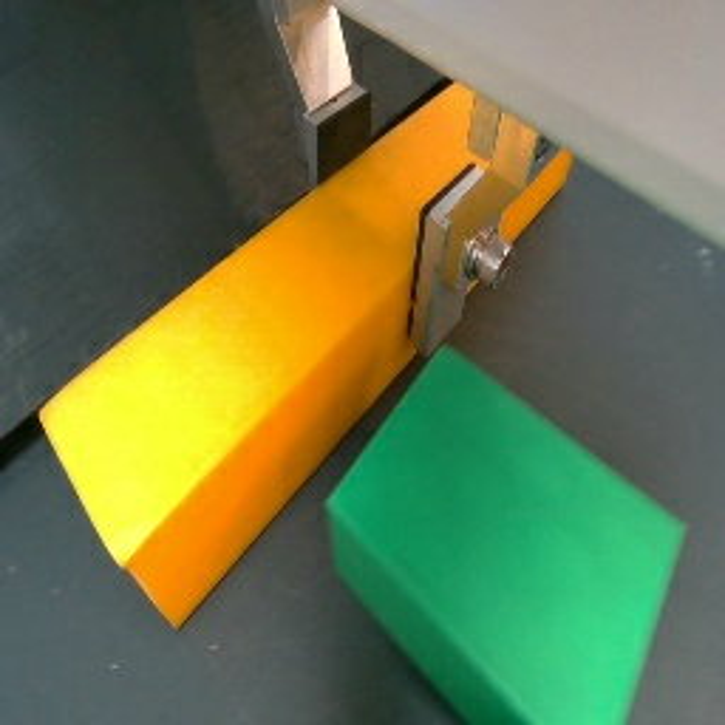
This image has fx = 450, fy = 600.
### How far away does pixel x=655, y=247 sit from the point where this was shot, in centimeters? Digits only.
17.9

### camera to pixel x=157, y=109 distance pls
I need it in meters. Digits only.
0.157

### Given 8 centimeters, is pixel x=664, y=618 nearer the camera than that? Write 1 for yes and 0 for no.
0

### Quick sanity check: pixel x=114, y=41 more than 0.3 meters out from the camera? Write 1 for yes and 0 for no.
0

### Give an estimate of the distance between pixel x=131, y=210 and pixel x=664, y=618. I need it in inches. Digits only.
7.2

